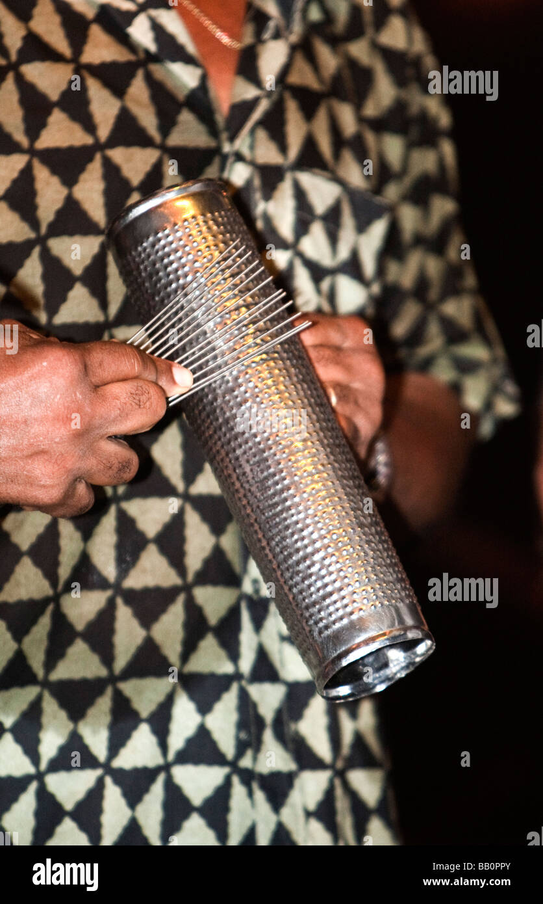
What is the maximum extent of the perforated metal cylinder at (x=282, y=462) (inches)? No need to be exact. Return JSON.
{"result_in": 12}

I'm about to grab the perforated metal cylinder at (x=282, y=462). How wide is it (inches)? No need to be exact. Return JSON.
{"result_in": 3}

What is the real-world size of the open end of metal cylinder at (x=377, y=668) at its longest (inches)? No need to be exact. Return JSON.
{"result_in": 3}

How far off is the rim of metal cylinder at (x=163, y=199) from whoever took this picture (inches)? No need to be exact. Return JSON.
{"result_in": 25}

